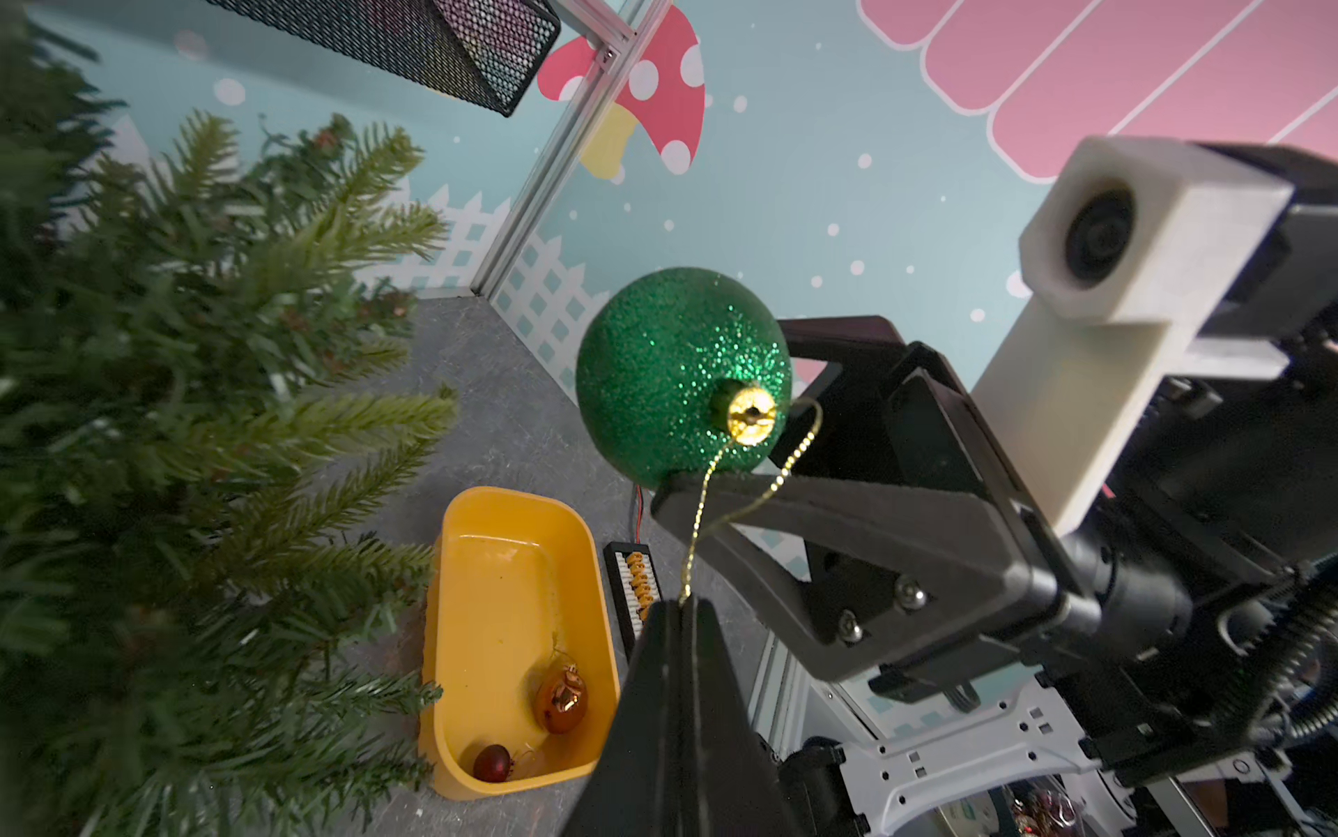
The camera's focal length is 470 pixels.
To grasp the glittery green ornament @ (679, 369), the gripper must open about 0.052m.
Given the yellow tub and the glittery green ornament @ (679, 369), the farther one from the lens is the yellow tub.
A string stretched from the glittery green ornament @ (679, 369) to the yellow tub @ (500, 551) would measure 0.495m.
The distance between the lens and the amber ornament @ (562, 699) is 0.441m.
